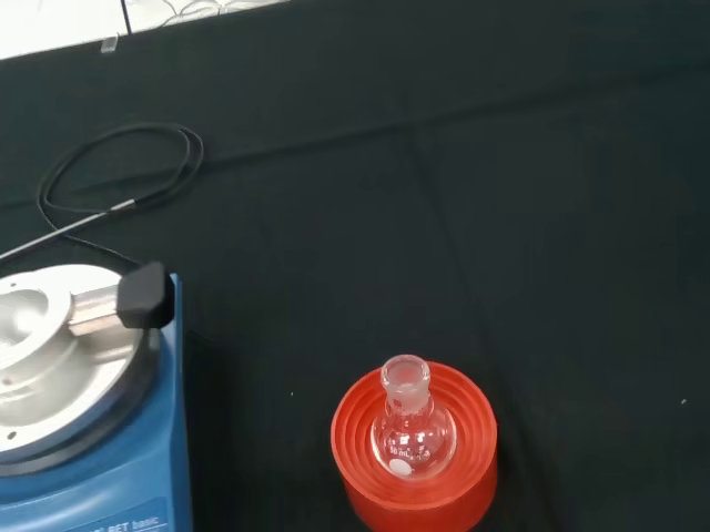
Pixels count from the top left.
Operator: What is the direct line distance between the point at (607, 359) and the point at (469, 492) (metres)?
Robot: The point at (607, 359) and the point at (469, 492) are 0.159 m apart.
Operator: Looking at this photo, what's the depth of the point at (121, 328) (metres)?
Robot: The estimated depth of the point at (121, 328) from the camera is 0.410 m.
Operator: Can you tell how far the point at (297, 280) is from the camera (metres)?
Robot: Looking through the camera, the point at (297, 280) is about 0.552 m away.
